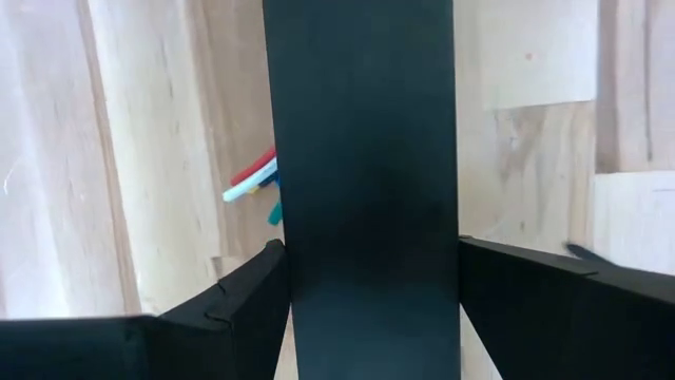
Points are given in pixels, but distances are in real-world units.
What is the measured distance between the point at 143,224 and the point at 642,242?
0.765ft

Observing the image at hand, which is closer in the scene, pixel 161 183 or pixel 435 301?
pixel 435 301

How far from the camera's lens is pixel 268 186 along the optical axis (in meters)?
0.163

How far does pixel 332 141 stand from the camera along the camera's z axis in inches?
3.66

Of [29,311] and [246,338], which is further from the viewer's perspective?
[29,311]

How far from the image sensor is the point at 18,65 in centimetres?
16.9

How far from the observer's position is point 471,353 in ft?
0.536

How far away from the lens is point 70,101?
169 millimetres

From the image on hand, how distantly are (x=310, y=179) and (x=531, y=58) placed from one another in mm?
112

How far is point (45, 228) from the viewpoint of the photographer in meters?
0.181

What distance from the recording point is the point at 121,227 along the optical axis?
0.577ft

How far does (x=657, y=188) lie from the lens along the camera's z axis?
0.143 metres

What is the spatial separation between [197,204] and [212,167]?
2.0 centimetres

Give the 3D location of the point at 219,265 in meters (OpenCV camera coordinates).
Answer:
(-0.061, 0.037, 0.173)

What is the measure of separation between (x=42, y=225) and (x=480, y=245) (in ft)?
0.711

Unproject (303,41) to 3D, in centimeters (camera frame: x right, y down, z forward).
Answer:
(-1.0, -4.0, 9.0)

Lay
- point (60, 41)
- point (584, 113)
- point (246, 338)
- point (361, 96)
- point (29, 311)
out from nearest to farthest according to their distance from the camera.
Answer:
point (246, 338) < point (361, 96) < point (584, 113) < point (60, 41) < point (29, 311)

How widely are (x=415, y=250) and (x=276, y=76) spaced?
61 millimetres

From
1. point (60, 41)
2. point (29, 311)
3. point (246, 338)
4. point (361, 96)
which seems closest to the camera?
point (246, 338)

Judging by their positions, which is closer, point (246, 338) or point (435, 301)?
point (246, 338)

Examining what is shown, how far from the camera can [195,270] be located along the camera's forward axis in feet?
0.573

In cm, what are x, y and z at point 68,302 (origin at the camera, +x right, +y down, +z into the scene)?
(-15.0, 6.1, 18.7)

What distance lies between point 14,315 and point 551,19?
30.9 cm
